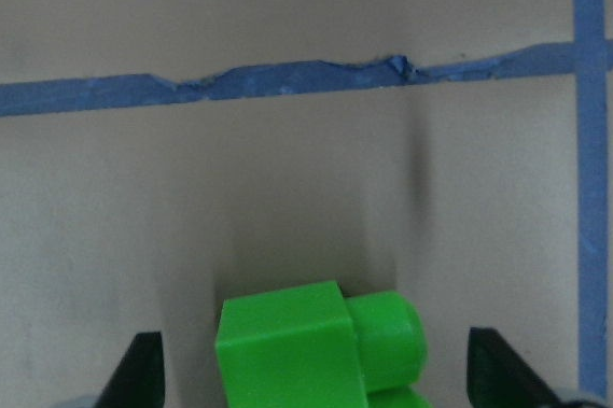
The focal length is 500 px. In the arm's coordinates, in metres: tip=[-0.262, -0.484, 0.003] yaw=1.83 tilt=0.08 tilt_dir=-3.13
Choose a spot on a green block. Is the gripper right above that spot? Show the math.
Green block: at (284, 355)
Where the gripper would land: (312, 341)
Error right in the picture ≈ -0.010 m
Error up in the picture ≈ 0.007 m (as if seen from straight overhead; perspective puts the point's pixel below the landing spot)
Picture right, in the arm's axes = (cos(yaw), sin(yaw)) = (cos(1.83), sin(1.83)) = (-0.256, 0.967)
Picture up, in the arm's axes = (-sin(yaw), cos(yaw)) = (-0.967, -0.256)
Move = error right × picture right + error up × picture up = -0.010 × (-0.256, 0.967) + 0.007 × (-0.967, -0.256) = (-0.004, -0.011) m
New position = tip + move = (-0.262, -0.484) + (-0.004, -0.011) = (-0.266, -0.495) m
Length of the move = √((-0.004)² + (-0.011)²) = 0.012 m
Lined up (within 0.02 m)? 0.012 < 0.02, so yes
